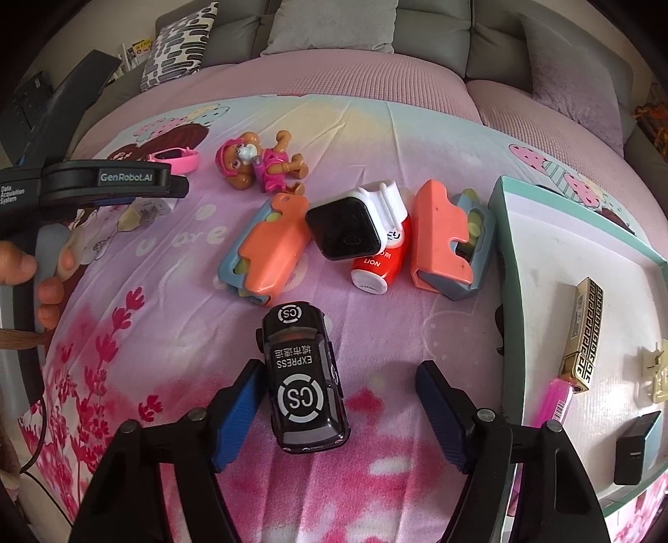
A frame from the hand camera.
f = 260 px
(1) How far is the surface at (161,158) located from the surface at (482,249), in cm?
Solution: 27.5 cm
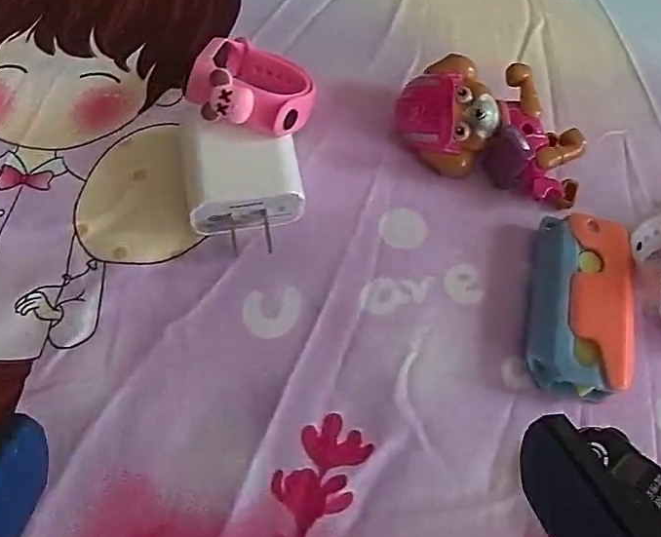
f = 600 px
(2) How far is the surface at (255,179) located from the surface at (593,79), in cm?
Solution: 19.2 cm
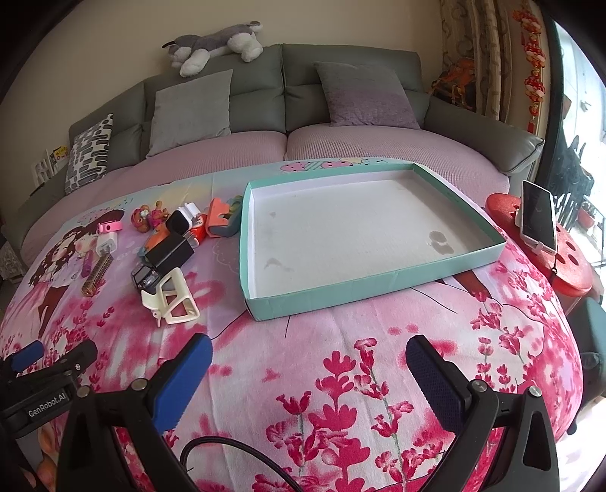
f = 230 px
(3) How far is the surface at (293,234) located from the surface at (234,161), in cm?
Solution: 41.1 cm
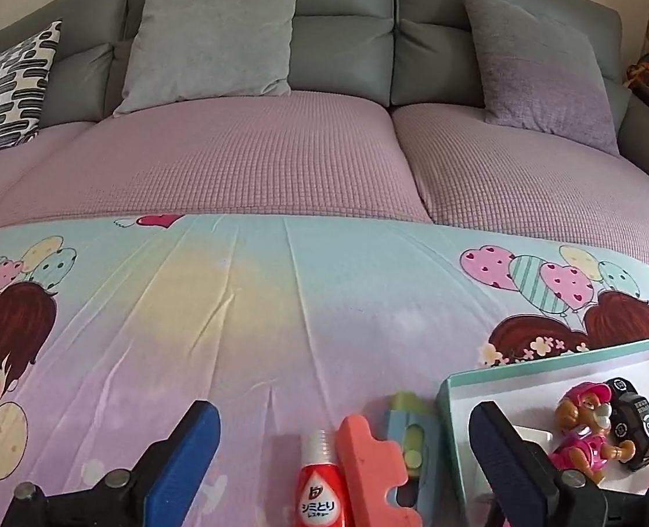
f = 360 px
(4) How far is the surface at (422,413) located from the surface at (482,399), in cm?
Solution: 4.8 cm
